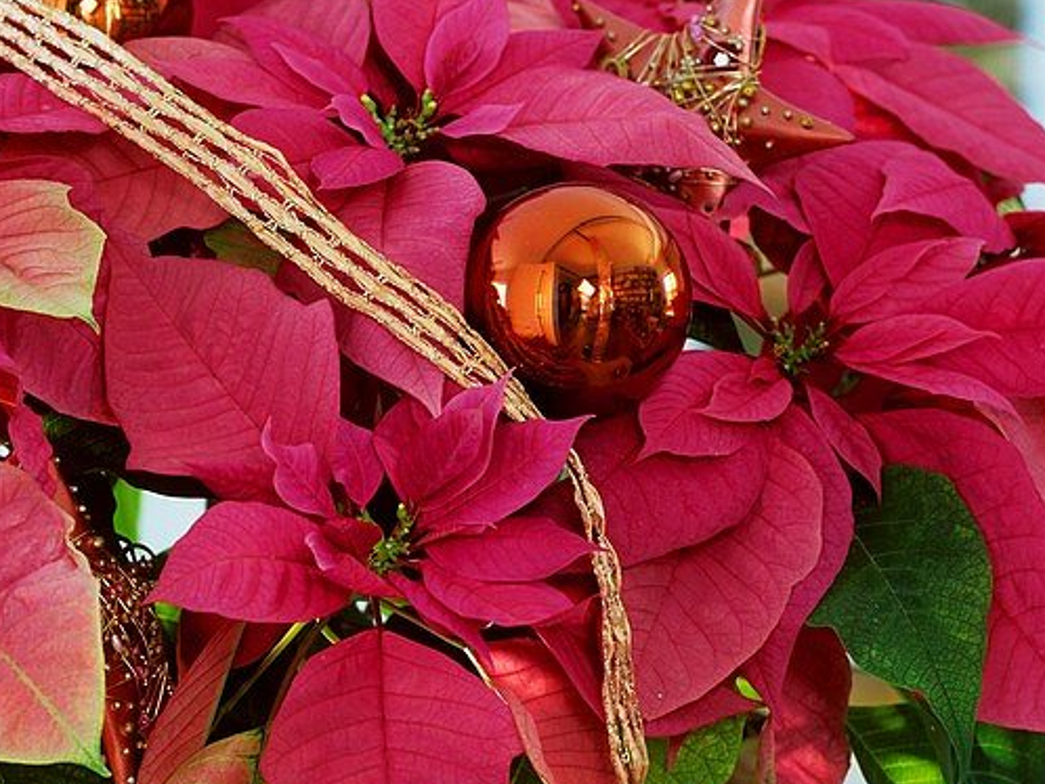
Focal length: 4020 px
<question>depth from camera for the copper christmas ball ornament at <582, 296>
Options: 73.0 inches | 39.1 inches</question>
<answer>39.1 inches</answer>
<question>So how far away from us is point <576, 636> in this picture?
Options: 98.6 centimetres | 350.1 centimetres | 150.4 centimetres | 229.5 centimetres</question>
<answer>98.6 centimetres</answer>
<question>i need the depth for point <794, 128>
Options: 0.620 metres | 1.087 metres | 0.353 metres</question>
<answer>1.087 metres</answer>
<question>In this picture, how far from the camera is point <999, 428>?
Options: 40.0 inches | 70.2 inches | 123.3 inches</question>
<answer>40.0 inches</answer>
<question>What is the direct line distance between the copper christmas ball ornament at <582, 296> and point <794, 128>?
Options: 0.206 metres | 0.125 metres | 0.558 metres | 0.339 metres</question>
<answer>0.125 metres</answer>
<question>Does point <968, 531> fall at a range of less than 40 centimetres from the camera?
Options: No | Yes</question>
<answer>No</answer>
